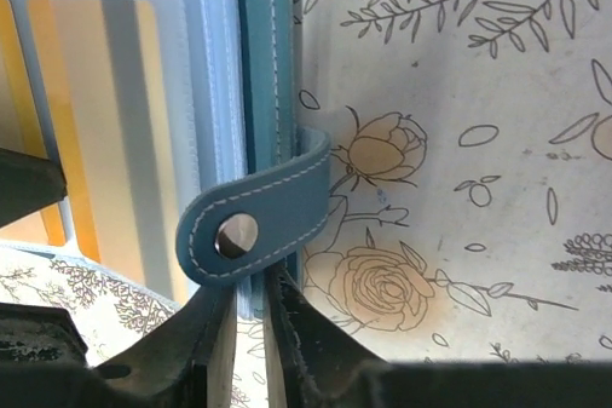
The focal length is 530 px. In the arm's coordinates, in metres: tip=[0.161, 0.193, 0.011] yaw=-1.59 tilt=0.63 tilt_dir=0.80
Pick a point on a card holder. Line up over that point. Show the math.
Card holder: pixel (116, 68)
Going straight down, the gripper lands at: (262, 260)
Offset right in the picture ~ -0.036 m
Offset up in the picture ~ 0.056 m
Picture right, in the arm's axes = (cos(yaw), sin(yaw)) = (cos(-1.59), sin(-1.59)) = (-0.019, -1.000)
Picture up, in the arm's axes = (-sin(yaw), cos(yaw)) = (1.000, -0.019)
Move = offset right * picture right + offset up * picture up = -0.036 * (-0.019, -1.000) + 0.056 * (1.000, -0.019) = (0.057, 0.035) m
Target = tip + move = (0.161, 0.193) + (0.057, 0.035) = (0.218, 0.228) m
Length of the move = sqrt(0.057**2 + 0.035**2) = 0.067 m
Lined up to begin with (within 0.02 m)? 0.067 >= 0.02, so no
